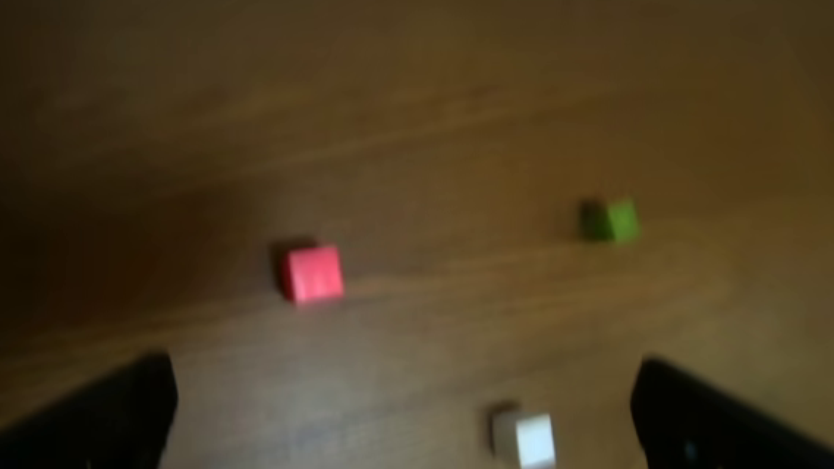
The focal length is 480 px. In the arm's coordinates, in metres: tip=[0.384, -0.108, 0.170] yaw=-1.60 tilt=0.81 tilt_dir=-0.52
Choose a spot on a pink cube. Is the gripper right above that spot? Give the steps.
Pink cube: pixel (312, 273)
Going straight down, the gripper lands at: (268, 337)
Offset right in the picture ≈ 0.017 m
Offset up in the picture ≈ 0.035 m
Picture right, in the arm's axes = (cos(yaw), sin(yaw)) = (cos(-1.60), sin(-1.60)) = (-0.029, -1.000)
Picture up, in the arm's axes = (-sin(yaw), cos(yaw)) = (1.000, -0.029)
Move = offset right * picture right + offset up * picture up = 0.017 * (-0.029, -1.000) + 0.035 * (1.000, -0.029) = (0.035, -0.018) m
Target = tip + move = (0.384, -0.108) + (0.035, -0.018) = (0.419, -0.126) m
Distance to move = sqrt(0.035^2 + (-0.018)^2) = 0.039 m
Lined up (within 0.02 m)? 0.039 >= 0.02, so no
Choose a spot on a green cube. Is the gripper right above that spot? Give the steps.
Green cube: pixel (611, 219)
Going straight down, the gripper lands at: (268, 337)
Offset right in the picture ≈ 0.235 m
Offset up in the picture ≈ 0.087 m
Picture right, in the arm's axes = (cos(yaw), sin(yaw)) = (cos(-1.60), sin(-1.60)) = (-0.029, -1.000)
Picture up, in the arm's axes = (-sin(yaw), cos(yaw)) = (1.000, -0.029)
Move = offset right * picture right + offset up * picture up = 0.235 * (-0.029, -1.000) + 0.087 * (1.000, -0.029) = (0.080, -0.238) m
Target = tip + move = (0.384, -0.108) + (0.080, -0.238) = (0.464, -0.346) m
Distance to move = sqrt(0.080^2 + (-0.238)^2) = 0.251 m
Lined up (within 0.02 m)? 0.251 >= 0.02, so no
